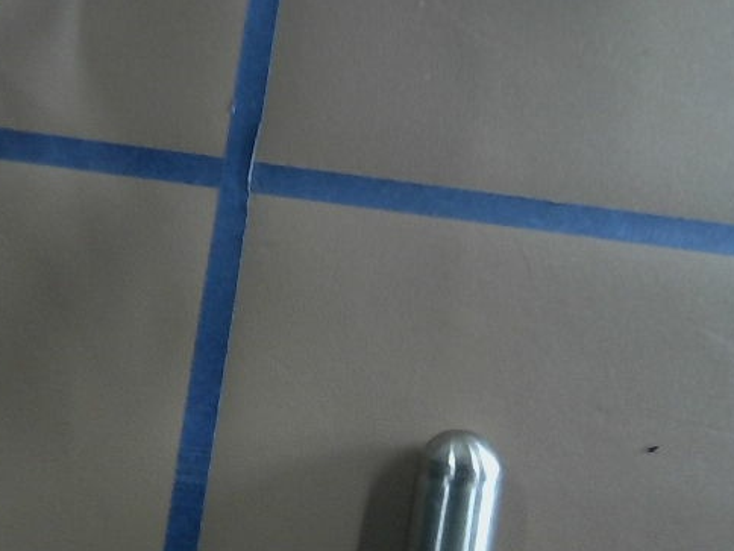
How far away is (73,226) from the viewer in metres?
0.212

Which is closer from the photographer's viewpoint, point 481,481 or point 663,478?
point 481,481

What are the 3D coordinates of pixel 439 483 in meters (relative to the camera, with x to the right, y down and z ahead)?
(0.020, 0.057, 0.194)

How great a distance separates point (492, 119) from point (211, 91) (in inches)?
3.44

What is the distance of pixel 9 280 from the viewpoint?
0.210m

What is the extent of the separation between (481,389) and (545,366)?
0.021 m

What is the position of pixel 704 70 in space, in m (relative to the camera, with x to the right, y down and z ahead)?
(0.108, -0.065, 0.224)

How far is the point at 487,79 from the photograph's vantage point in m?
0.221

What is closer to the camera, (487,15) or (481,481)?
(481,481)

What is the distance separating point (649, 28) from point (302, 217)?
4.99 inches

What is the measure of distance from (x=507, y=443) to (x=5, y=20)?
201mm

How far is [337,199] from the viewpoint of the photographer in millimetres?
216

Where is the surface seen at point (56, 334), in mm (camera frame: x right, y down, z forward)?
(-92, 17, 209)

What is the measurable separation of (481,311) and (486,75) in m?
0.074

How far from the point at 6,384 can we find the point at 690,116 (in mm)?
225

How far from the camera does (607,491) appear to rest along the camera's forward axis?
21.2 centimetres

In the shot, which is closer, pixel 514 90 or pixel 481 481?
pixel 481 481

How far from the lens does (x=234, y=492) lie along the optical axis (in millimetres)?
207

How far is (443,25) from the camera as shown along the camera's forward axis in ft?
0.728

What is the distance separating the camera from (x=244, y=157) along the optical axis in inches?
8.50

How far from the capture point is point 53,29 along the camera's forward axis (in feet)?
0.711
